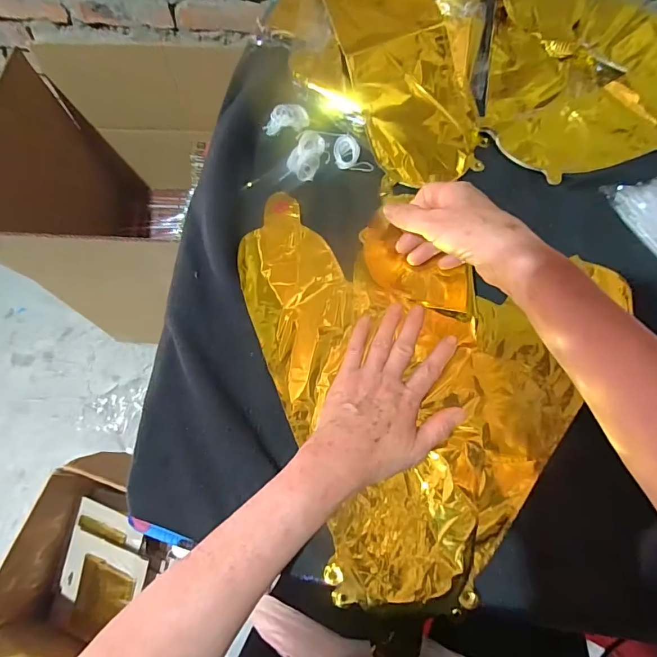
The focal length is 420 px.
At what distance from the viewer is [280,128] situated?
50.8cm

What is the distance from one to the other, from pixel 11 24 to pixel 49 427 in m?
0.922

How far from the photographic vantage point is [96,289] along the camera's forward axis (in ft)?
4.112

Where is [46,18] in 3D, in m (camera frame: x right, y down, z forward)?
(-0.587, -0.645, 0.873)

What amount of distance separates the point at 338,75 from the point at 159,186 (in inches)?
30.46

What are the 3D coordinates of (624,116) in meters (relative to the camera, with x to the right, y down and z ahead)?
(0.355, -0.255, 0.503)

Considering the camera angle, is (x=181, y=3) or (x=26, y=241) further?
(x=26, y=241)

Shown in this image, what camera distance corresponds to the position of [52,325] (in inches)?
45.98

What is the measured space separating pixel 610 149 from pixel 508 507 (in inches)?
16.80

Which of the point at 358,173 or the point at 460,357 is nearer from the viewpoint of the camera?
the point at 460,357

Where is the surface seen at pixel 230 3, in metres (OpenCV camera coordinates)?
(-0.188, -0.628, 0.809)

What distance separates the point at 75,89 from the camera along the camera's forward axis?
34.82 inches

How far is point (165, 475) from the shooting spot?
37.5 cm

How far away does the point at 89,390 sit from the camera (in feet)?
3.635

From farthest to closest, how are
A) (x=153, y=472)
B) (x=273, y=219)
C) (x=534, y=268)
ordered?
(x=273, y=219) → (x=153, y=472) → (x=534, y=268)

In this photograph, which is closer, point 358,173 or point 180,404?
point 180,404

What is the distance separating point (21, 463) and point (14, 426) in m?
0.096

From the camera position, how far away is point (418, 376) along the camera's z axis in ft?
1.292

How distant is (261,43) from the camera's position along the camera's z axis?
0.544m

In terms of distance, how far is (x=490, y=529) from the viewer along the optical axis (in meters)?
0.355

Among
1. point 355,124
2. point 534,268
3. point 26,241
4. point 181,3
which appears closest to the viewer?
point 534,268

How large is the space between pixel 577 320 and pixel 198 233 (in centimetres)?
37.0

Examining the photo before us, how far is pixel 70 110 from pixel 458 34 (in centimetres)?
82.8
